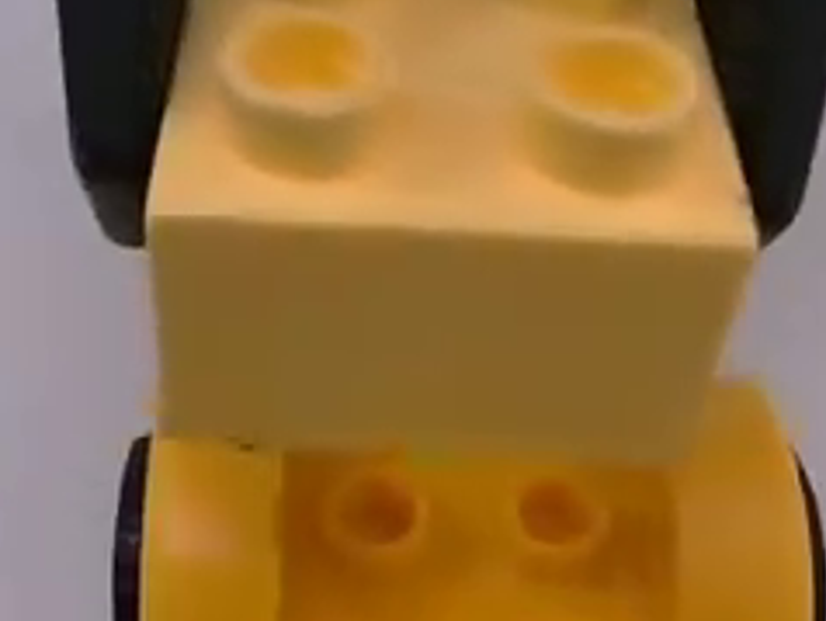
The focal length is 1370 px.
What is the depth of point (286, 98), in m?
0.072
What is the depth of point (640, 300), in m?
0.073
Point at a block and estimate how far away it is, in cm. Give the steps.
Position in the image: (456, 213)
Edge pixels: (159, 158), (742, 177)
Apparent span = sqrt((742 - 159)^2 + (177 - 158)^2) = 583 px
Actual span ≈ 3.1 cm
Depth = focal length * actual span / apparent span = 1370 * 3.1 / 583 = 7.3 cm
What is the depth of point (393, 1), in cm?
8.2
